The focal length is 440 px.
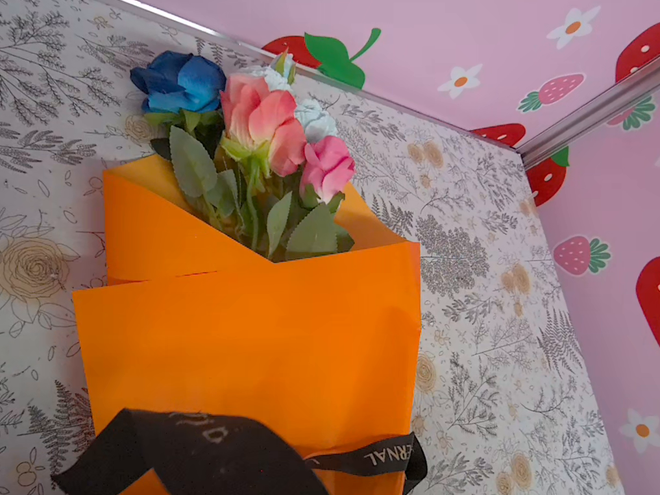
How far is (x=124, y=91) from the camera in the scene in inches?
15.20

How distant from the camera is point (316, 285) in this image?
14.27 inches

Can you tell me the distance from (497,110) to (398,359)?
512 mm

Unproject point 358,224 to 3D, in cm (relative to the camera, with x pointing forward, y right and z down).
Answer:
(47.1, 3.0, -2.0)

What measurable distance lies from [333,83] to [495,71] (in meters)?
0.25

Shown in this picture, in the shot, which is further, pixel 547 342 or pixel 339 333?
pixel 547 342

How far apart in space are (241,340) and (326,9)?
360 millimetres

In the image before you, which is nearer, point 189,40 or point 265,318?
point 265,318

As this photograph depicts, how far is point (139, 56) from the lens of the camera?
0.41 m

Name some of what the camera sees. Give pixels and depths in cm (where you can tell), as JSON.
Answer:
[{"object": "black ribbon", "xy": [220, 458]}, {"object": "orange paper wrap", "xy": [248, 343], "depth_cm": 32.5}]

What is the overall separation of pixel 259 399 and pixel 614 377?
25.84 inches

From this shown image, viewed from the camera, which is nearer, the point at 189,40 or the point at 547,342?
the point at 189,40

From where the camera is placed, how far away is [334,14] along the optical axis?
1.667 feet

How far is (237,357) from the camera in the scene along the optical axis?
31.8 cm

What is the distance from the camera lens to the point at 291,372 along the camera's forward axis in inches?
13.20

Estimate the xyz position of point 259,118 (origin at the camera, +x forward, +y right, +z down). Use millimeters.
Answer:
(362, -57, -95)

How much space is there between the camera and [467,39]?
1.895ft

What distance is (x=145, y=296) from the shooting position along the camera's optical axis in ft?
0.96
